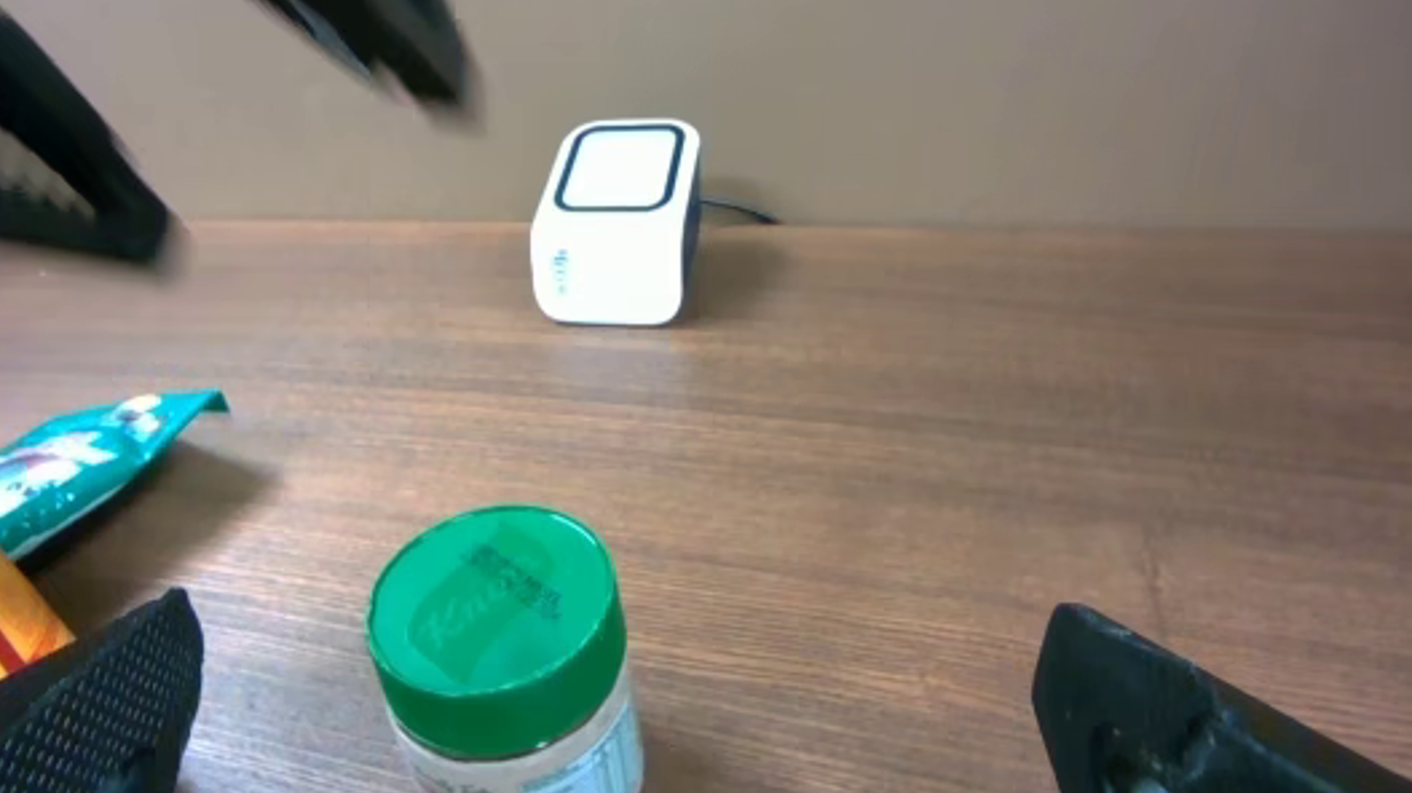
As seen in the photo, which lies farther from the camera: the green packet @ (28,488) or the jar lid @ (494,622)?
green packet
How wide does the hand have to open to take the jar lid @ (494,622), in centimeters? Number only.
6.0
